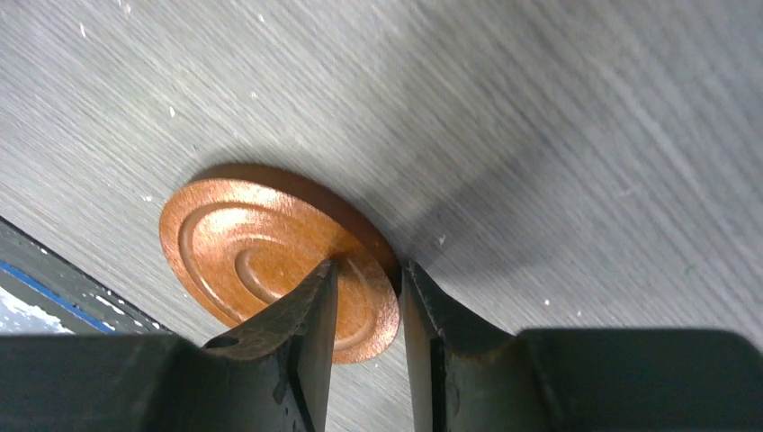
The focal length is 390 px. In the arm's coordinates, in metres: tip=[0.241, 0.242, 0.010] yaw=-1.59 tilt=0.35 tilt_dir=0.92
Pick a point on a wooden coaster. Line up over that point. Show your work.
Wooden coaster: pixel (253, 222)
Where the gripper would land: (369, 267)
Error right in the image ≈ -0.043 m
Error up in the image ≈ 0.017 m
Image right, in the arm's axes = (cos(yaw), sin(yaw)) = (cos(-1.59), sin(-1.59)) = (-0.019, -1.000)
Image up, in the arm's axes = (-sin(yaw), cos(yaw)) = (1.000, -0.019)
Move = error right × image right + error up × image up = -0.043 × (-0.019, -1.000) + 0.017 × (1.000, -0.019) = (0.018, 0.043) m
New position = tip + move = (0.241, 0.242) + (0.018, 0.043) = (0.259, 0.285) m
Distance to move = √(0.018² + 0.043²) = 0.047 m
Lined up before moving (within 0.02 m)? 0.047 ≥ 0.02, so no
